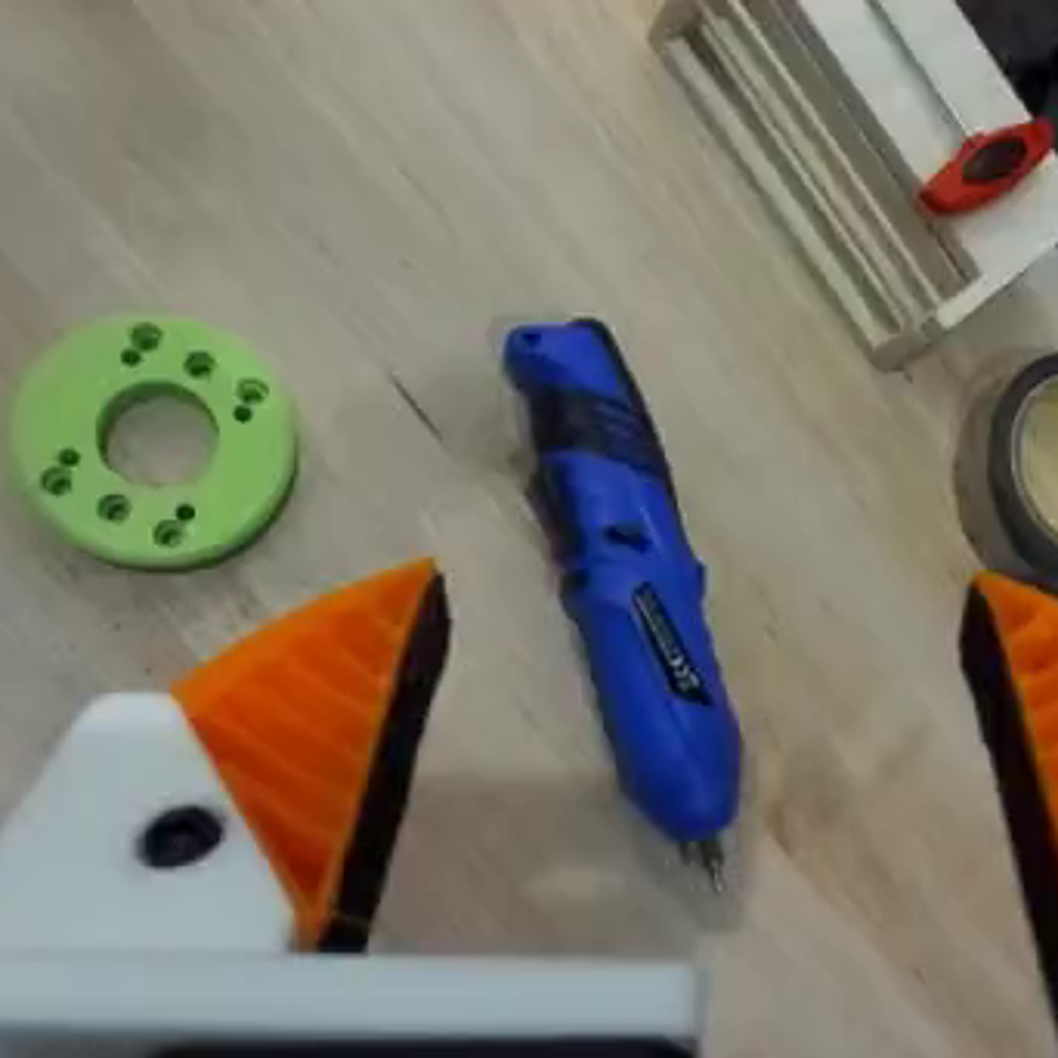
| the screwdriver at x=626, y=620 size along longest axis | 8.8 inches |
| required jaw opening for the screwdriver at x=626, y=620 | 2.1 inches |
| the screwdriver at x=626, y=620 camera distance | 16.3 inches |
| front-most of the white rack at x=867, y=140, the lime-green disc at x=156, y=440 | The lime-green disc |
